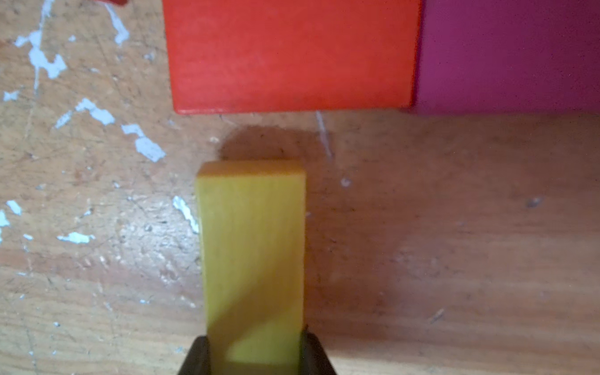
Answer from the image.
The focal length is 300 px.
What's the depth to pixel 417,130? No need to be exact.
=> Somewhere near 9 centimetres.
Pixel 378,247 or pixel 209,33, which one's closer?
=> That's pixel 209,33.
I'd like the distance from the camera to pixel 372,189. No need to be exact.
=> 9 centimetres.
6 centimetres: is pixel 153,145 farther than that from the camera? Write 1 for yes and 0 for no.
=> 1
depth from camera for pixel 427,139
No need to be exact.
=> That's 9 centimetres.
